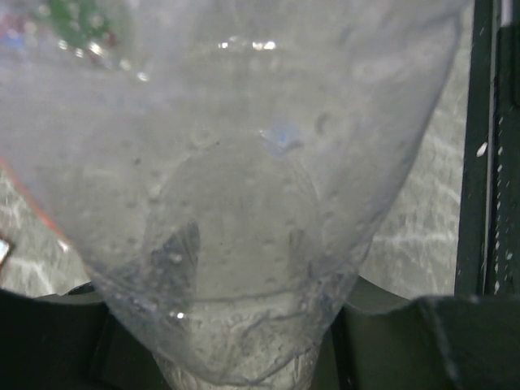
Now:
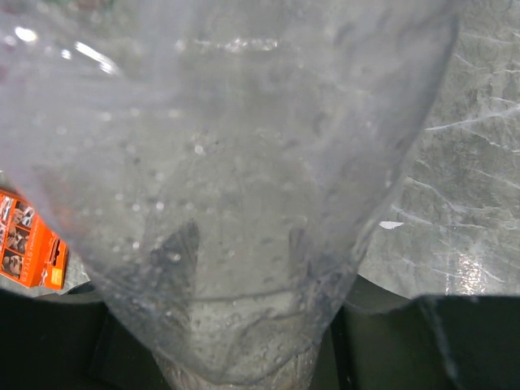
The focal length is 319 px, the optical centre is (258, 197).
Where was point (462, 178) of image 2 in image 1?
[388, 284]
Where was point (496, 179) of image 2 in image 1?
[413, 290]
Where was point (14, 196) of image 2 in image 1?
out of view
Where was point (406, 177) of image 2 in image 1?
hidden
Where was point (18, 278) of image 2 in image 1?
out of view
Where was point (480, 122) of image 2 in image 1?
[406, 241]
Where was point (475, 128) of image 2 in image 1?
[402, 245]
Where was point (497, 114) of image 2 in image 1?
[418, 238]
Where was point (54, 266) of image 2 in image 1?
out of view
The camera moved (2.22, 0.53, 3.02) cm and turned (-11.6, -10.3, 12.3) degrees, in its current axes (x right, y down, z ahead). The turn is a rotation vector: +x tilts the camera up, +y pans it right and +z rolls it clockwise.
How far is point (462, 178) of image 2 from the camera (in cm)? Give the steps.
Same point in image 1: (388, 284)
Lens distortion: small
With the camera's turn undone = (388, 284) rotated by (11.6, 10.3, -12.3) degrees = (466, 185)
Parallax in y = 185 − 178 = 7 px, too small to triangulate
Depth by eye ≈ 25.8 cm
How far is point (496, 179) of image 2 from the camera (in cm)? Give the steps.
Same point in image 1: (413, 290)
Lens distortion: small
With the camera's turn undone = (413, 290) rotated by (11.6, 10.3, -12.3) degrees = (497, 186)
Parallax in y = 186 − 179 = 7 px, too small to triangulate
Depth by eye ≈ 25.0 cm
